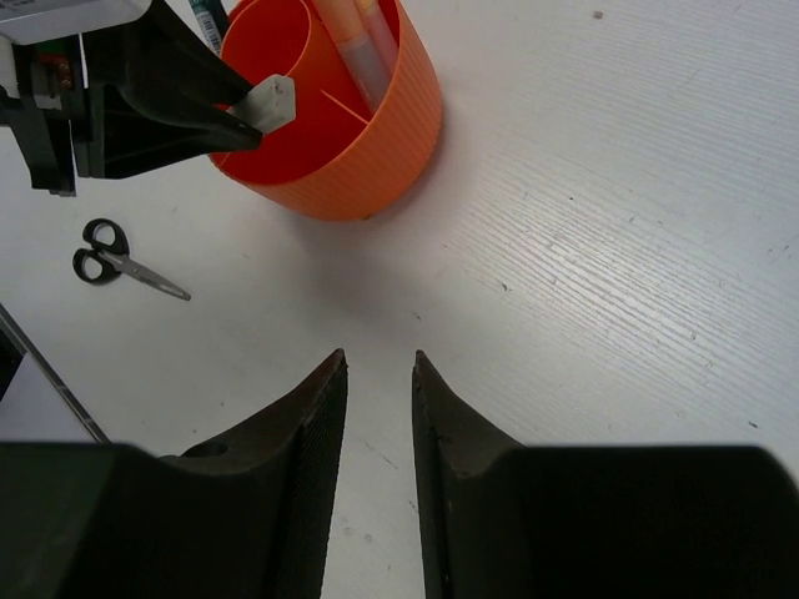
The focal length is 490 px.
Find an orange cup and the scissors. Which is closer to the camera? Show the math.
Orange cup: at (340, 162), depth ≈ 26.8 cm
Scissors: at (109, 255), depth ≈ 46.5 cm
Compare the depths: 26.8 < 46.5
Answer: orange cup
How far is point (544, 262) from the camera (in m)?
0.305
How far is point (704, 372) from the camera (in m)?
0.262
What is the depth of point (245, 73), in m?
0.292
